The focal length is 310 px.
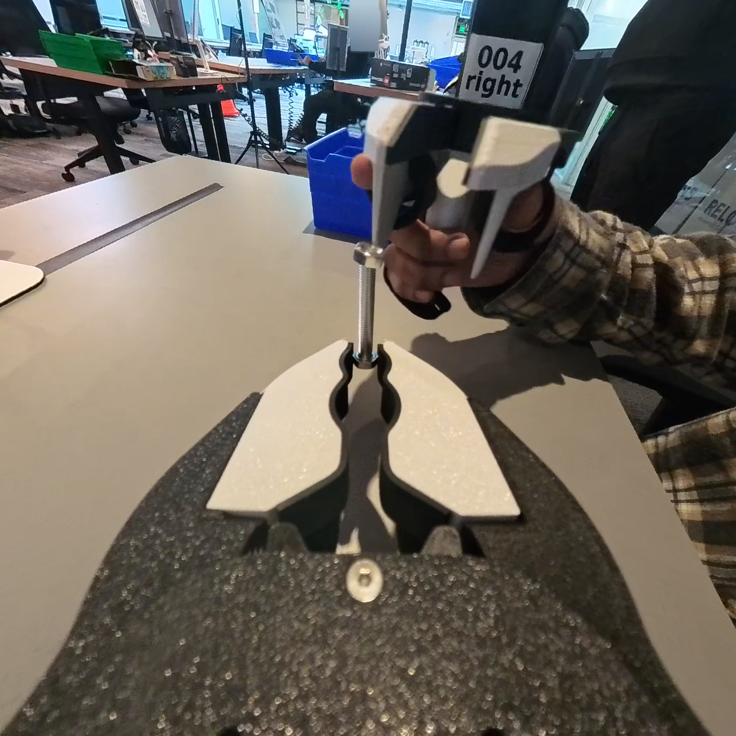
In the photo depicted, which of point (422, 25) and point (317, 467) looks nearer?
point (317, 467)

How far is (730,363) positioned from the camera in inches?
11.06

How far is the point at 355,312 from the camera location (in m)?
0.33

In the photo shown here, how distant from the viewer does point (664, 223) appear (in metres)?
2.60

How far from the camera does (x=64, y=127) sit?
131.80 inches

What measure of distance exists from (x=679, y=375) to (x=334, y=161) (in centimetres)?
50.9

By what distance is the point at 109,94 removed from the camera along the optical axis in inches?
91.20

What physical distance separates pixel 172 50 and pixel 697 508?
4066 mm

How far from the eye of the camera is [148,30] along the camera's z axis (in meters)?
2.34

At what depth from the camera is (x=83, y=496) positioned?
177 millimetres

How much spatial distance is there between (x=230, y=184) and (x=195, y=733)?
70.3 cm

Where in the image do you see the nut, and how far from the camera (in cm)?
(365,359), 12.5 cm

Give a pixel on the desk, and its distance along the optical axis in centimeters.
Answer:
(159, 318), 29.2 centimeters

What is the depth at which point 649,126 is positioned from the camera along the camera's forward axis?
2.194 feet

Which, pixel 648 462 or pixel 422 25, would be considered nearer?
pixel 648 462

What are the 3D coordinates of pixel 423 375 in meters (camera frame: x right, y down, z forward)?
(0.019, 0.003, 0.104)

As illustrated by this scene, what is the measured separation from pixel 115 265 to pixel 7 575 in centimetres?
31.1

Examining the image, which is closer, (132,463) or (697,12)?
(132,463)

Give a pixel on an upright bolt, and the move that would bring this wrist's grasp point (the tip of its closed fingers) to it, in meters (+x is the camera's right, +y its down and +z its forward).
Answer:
(365, 306), offset (0.000, -0.012, -0.032)

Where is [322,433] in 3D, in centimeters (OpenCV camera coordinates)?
(-1.2, 1.7, 8.1)
